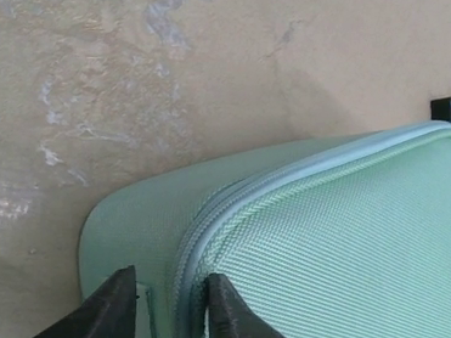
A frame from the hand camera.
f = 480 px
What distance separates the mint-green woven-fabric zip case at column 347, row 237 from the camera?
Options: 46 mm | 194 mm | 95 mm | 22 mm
194 mm
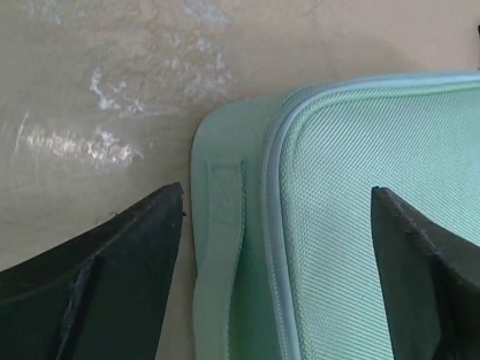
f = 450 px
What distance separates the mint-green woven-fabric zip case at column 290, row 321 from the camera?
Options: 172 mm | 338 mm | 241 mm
172 mm
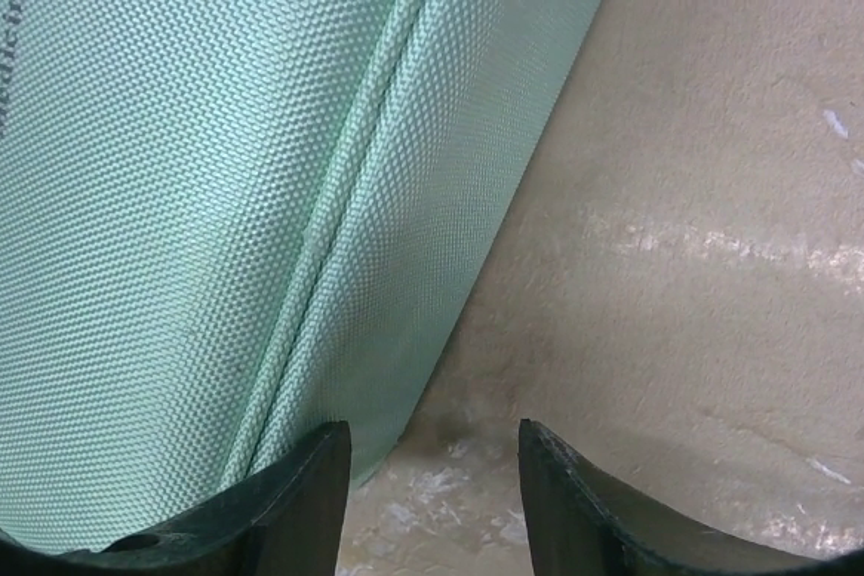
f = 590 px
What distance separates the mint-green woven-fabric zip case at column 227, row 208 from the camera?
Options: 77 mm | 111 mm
111 mm
